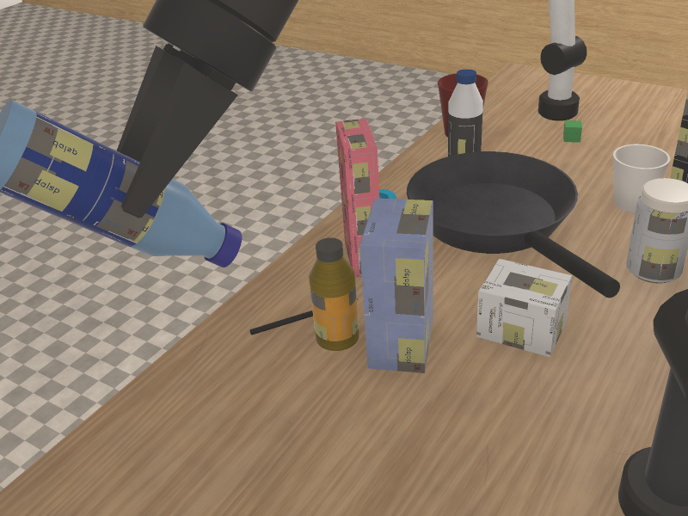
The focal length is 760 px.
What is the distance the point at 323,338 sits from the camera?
0.882 m

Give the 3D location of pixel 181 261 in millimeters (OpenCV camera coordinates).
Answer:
(-529, 10, 2456)

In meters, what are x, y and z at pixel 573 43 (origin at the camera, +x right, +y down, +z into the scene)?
(0.392, -0.367, 1.294)

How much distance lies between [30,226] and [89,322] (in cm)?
67.4

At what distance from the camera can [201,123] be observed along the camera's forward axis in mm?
462

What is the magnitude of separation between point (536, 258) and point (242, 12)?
0.656 meters

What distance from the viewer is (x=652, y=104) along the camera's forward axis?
1385mm

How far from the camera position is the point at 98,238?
2.603m

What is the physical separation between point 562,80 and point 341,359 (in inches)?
28.68

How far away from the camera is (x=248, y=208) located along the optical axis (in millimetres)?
2704

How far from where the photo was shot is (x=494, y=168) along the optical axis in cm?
117.7

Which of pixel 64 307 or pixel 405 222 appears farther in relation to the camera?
pixel 64 307

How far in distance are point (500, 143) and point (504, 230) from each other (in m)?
0.284

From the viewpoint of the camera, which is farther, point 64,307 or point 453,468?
point 64,307

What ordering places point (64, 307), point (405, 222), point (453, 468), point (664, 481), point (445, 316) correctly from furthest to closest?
point (64, 307), point (445, 316), point (405, 222), point (453, 468), point (664, 481)

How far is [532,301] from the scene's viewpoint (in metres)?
0.830

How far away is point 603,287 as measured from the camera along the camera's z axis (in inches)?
33.16
